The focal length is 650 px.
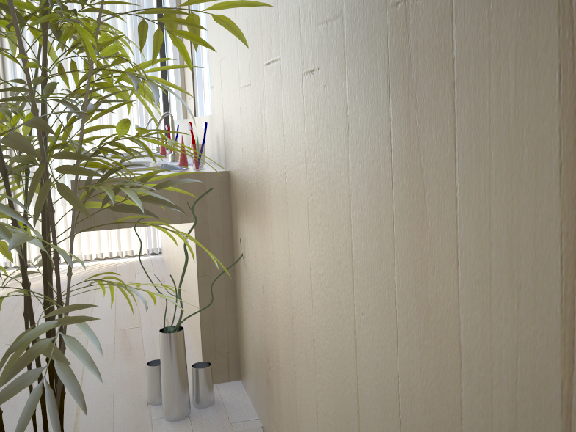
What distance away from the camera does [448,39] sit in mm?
722

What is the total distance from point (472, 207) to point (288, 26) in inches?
32.4

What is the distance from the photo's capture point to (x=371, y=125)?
97 cm

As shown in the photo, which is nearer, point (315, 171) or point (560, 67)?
point (560, 67)

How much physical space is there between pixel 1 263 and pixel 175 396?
2.89 meters

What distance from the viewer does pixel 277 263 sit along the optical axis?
1678 mm

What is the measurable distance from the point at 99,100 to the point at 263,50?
1.85 feet

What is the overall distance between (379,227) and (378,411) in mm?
304

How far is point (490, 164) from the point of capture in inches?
26.0

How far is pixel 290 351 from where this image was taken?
1.61 m

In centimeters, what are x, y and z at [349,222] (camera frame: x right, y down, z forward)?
(11, 1, 111)

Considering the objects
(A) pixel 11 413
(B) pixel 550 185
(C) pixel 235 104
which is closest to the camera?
(B) pixel 550 185

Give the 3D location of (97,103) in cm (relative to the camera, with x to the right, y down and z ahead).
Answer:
(-33, -20, 114)

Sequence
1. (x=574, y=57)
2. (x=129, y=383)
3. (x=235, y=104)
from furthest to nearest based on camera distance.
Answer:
(x=129, y=383)
(x=235, y=104)
(x=574, y=57)

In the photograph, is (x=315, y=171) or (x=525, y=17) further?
(x=315, y=171)

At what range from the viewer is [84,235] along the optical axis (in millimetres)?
4670

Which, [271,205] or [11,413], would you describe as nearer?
[271,205]

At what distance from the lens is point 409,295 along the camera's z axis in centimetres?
89

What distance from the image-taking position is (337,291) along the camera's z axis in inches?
47.4

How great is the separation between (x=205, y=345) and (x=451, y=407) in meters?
1.68

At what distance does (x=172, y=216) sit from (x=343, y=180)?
50.5 inches

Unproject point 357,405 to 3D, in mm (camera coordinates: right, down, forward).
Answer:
(122, 331, 1148)

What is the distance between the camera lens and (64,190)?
1000 mm
